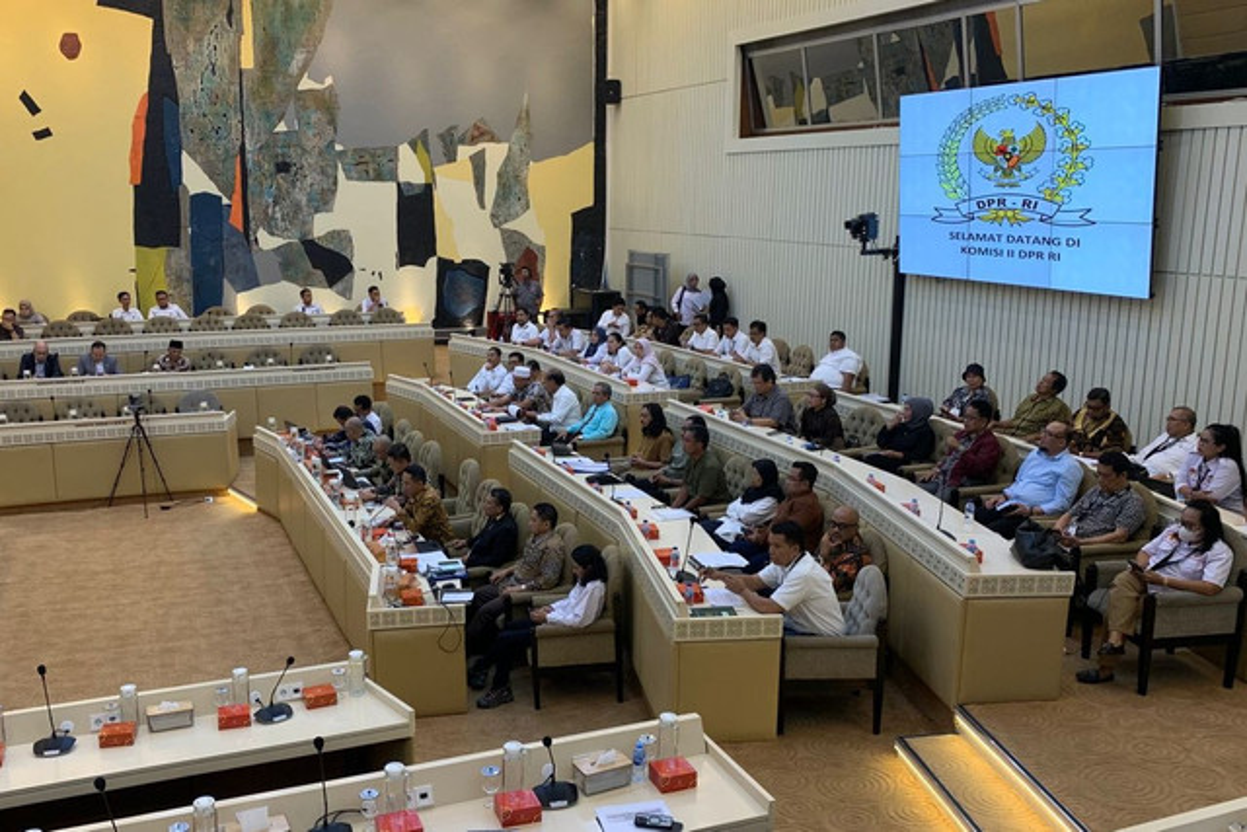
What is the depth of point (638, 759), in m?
4.496
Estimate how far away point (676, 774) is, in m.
4.414
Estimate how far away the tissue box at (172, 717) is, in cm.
493.6
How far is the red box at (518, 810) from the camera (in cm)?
416.8
